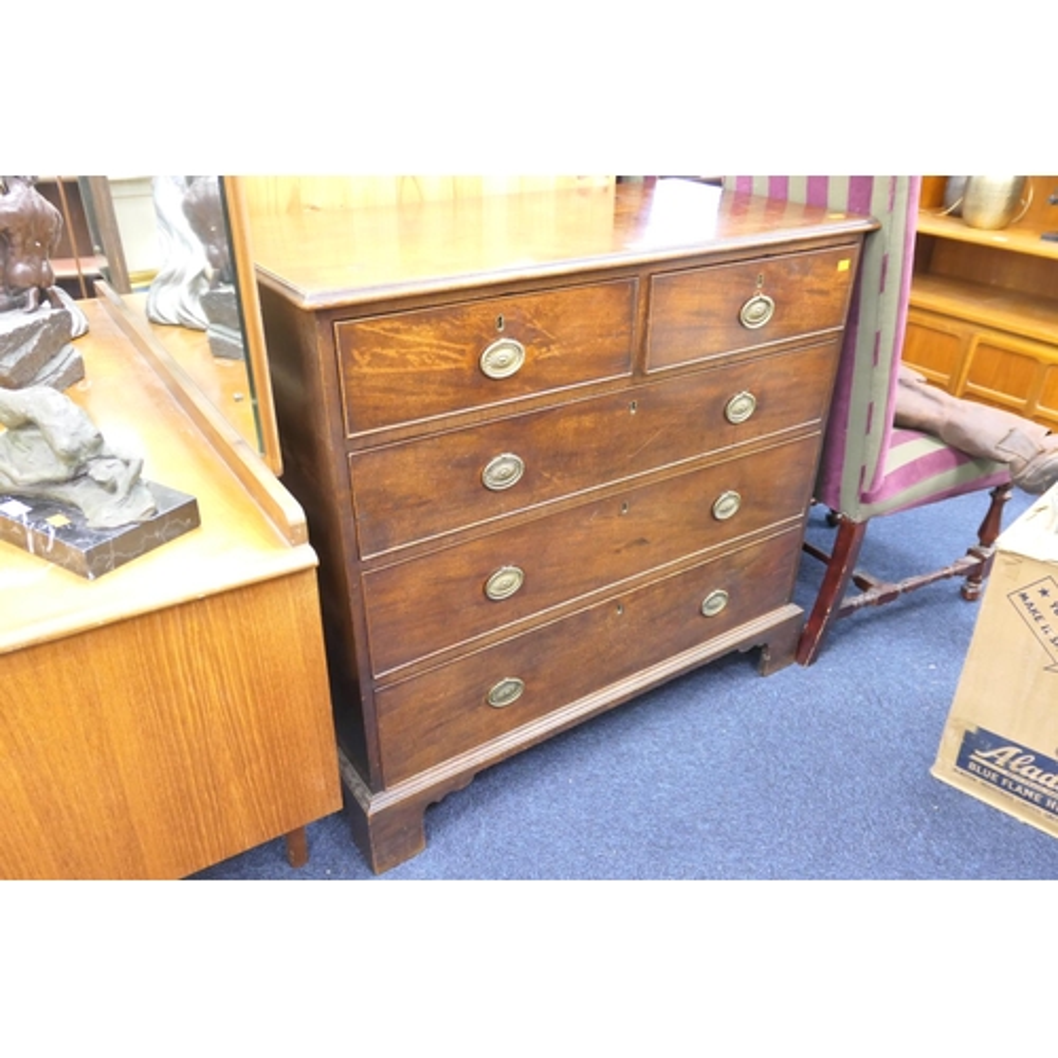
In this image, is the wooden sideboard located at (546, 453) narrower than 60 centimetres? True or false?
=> false
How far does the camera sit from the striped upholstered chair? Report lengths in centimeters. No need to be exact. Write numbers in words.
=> two hundred sixty centimetres
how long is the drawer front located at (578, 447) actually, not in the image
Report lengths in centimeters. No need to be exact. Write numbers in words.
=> eighty-five centimetres
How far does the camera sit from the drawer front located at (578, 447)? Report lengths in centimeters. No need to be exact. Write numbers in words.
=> two hundred twenty-six centimetres
